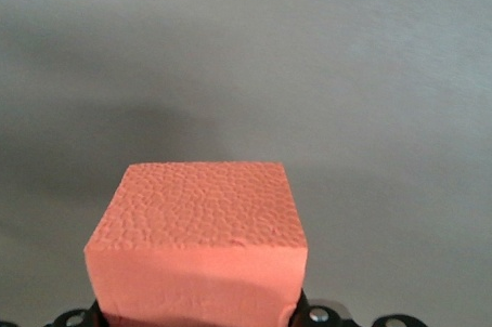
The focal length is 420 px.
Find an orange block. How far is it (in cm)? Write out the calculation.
Position in the image: (196, 247)
Endpoints: (88, 272), (303, 272)
Size in the image = 303 - 88 = 215 px
True size ≈ 6.3 cm
Distance from the camera = focal length × true size / size in the image = 420 × 6.3 / 215 = 12.3 cm
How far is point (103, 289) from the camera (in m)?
0.12
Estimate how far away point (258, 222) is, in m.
0.13
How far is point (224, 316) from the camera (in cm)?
12.8
